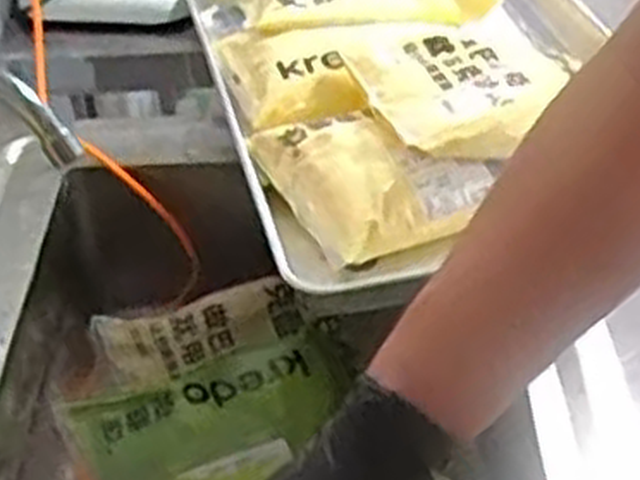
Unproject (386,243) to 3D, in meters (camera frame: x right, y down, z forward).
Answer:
(0.054, 0.003, 0.898)

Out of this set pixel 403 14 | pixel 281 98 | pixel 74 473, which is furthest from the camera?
pixel 403 14

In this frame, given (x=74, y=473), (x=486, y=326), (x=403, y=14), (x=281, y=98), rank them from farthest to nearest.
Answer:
(x=403, y=14) → (x=281, y=98) → (x=74, y=473) → (x=486, y=326)

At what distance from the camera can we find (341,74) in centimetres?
104.8

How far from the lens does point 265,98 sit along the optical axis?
1.04 metres

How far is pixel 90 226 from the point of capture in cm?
103.9

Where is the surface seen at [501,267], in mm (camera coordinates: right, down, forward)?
(78, 12, 478)

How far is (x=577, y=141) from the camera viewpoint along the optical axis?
497 millimetres

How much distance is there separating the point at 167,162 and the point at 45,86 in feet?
0.83

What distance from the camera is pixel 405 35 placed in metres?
1.07

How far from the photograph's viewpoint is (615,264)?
0.49 metres

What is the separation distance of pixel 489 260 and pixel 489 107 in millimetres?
477

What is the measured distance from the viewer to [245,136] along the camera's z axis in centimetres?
101.3

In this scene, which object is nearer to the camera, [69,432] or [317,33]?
[69,432]

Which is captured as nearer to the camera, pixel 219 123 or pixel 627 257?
pixel 627 257

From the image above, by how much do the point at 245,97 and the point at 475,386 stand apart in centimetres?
63.8

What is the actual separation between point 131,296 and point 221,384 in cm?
18.5

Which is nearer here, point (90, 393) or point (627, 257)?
point (627, 257)

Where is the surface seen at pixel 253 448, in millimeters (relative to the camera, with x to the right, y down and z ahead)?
(-57, 178, 919)

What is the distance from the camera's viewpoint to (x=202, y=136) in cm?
106.8

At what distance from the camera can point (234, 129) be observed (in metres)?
1.06

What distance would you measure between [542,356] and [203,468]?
475 millimetres

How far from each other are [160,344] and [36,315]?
0.404ft
